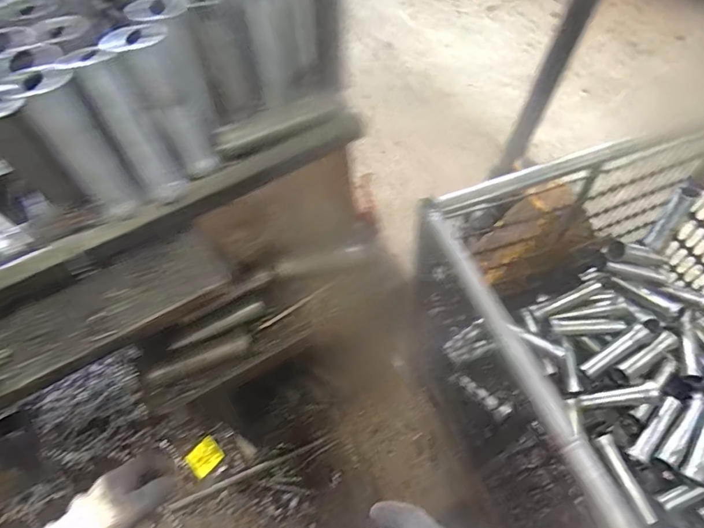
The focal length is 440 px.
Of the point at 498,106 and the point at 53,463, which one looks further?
the point at 498,106

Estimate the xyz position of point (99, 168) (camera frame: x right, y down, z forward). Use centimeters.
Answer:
(-29.3, -11.1, 50.7)

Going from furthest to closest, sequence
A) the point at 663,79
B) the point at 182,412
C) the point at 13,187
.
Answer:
the point at 663,79 → the point at 182,412 → the point at 13,187

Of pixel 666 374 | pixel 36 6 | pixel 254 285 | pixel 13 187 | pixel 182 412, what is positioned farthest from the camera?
pixel 182 412

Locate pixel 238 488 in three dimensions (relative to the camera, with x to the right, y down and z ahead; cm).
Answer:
(-30.0, 59.3, 115.5)

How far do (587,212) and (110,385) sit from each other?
126.6cm

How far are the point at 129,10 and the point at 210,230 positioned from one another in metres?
0.329

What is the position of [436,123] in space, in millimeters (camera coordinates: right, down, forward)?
(365, -611, 1898)

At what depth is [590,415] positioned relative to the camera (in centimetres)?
110.6

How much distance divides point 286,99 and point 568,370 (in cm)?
94.1

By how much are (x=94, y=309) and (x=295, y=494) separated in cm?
80.4

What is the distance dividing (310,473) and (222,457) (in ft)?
0.815

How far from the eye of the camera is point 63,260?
557mm

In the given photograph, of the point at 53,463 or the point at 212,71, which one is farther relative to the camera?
the point at 53,463

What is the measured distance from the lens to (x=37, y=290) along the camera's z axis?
1.859ft

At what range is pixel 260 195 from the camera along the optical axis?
724 millimetres

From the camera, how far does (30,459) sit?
0.554 metres

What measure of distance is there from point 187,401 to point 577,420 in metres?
0.903

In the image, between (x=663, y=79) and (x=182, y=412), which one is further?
(x=663, y=79)

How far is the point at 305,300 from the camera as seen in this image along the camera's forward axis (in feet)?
2.760

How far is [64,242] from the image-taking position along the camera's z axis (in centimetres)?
55.3

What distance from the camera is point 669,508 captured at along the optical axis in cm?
95.6

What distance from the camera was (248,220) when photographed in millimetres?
757
